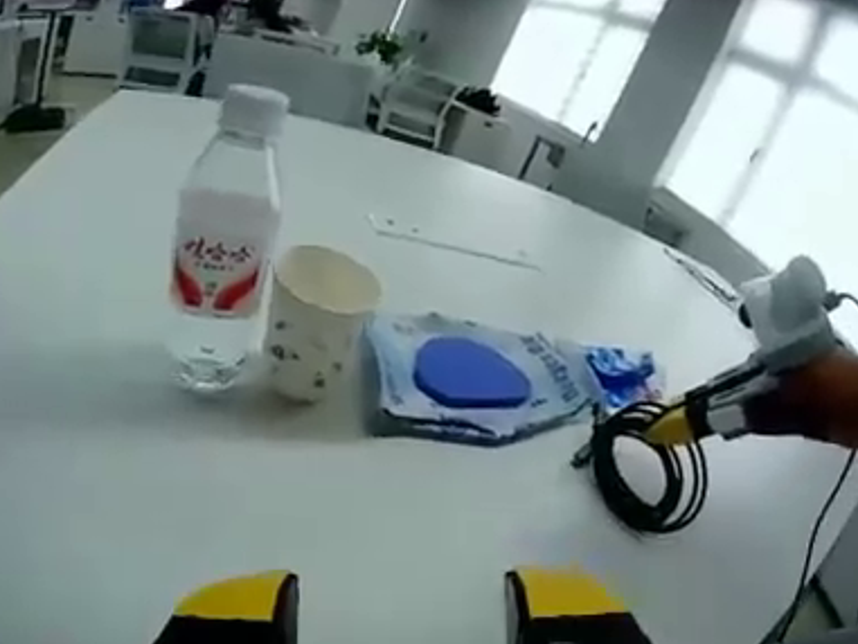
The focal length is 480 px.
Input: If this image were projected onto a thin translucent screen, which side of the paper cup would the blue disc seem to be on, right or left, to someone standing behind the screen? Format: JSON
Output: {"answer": "left"}
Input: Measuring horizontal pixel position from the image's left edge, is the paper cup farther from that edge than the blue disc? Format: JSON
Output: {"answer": "no"}
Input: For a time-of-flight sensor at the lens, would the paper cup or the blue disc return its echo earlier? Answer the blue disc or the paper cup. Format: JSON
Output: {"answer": "the paper cup"}
